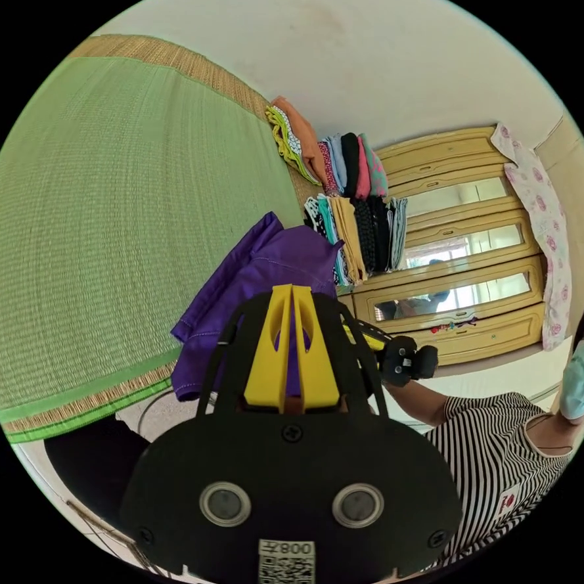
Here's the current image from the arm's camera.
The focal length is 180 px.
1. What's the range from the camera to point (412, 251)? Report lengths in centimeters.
About 109.1 centimeters
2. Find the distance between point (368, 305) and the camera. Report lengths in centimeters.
About 130.2 centimeters
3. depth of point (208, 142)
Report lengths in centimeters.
About 28.9 centimeters
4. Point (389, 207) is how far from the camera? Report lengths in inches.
About 31.0 inches
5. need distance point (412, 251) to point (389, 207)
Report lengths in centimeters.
About 47.9 centimeters
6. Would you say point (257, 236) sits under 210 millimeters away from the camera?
No
